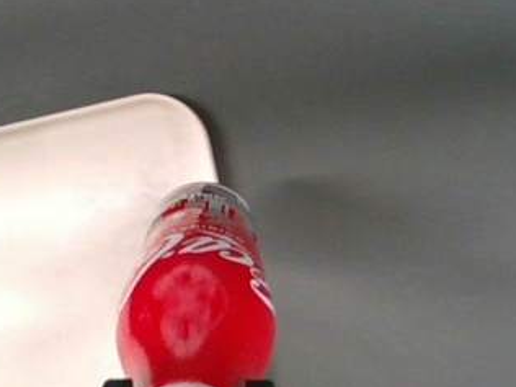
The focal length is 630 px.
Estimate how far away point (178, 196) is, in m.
0.270
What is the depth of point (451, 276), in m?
0.370
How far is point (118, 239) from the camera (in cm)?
38.3
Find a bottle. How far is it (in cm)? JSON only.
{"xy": [196, 317], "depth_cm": 16.7}
